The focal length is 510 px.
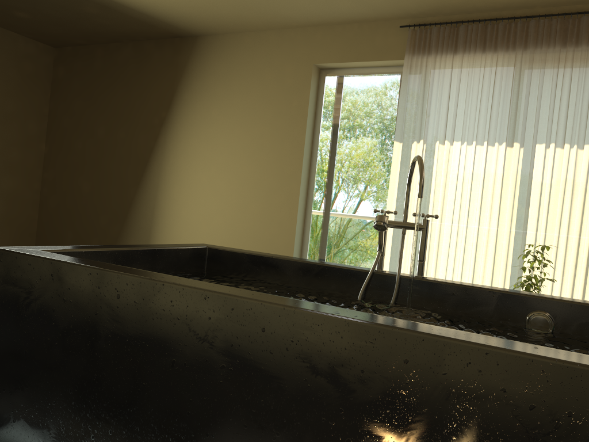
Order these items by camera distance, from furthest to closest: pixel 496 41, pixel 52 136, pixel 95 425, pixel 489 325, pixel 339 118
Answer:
1. pixel 52 136
2. pixel 339 118
3. pixel 496 41
4. pixel 489 325
5. pixel 95 425

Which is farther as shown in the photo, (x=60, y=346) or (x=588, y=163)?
(x=588, y=163)

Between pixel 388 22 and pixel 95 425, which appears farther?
pixel 388 22

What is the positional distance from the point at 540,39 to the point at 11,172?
18.5 ft

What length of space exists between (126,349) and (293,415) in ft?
1.60

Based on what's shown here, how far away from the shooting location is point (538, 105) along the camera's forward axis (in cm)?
376

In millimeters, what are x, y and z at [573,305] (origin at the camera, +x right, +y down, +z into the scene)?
(934, 310, 1710)

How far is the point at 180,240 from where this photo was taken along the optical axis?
17.3 feet

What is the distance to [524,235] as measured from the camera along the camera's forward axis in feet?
12.3

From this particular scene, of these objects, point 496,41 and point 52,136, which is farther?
point 52,136

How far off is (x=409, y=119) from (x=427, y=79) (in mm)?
346

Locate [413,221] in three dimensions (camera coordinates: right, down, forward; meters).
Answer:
(0.97, 0.07, 4.16)

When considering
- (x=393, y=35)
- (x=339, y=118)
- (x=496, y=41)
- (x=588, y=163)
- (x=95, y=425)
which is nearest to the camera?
(x=95, y=425)

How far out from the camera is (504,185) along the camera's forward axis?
3.84 m

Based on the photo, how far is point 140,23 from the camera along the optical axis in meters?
5.09

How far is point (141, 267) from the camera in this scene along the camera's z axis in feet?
6.64

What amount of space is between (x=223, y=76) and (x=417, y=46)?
196 centimetres

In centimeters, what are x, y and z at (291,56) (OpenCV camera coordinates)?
(-2, -147, 477)

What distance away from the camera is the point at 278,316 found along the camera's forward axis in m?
1.11

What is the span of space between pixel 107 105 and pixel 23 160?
4.14ft

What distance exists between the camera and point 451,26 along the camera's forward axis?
13.4 feet

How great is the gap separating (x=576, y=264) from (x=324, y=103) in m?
2.50

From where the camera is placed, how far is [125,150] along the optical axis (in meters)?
5.68
